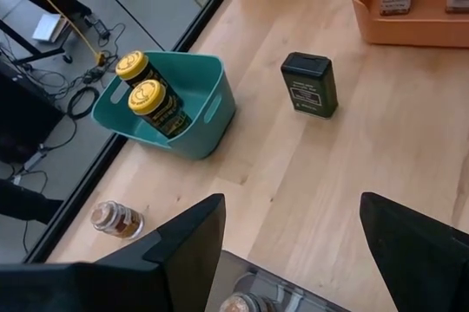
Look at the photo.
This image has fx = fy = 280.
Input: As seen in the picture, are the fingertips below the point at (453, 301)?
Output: no
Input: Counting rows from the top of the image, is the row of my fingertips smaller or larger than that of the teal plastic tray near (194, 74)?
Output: larger
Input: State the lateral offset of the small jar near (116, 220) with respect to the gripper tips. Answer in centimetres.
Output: left by 19.9
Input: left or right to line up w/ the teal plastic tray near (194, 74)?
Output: left
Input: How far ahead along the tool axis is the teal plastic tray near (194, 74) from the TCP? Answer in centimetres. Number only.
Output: 37.2
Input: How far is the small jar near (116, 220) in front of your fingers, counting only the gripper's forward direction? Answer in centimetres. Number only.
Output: 21.4
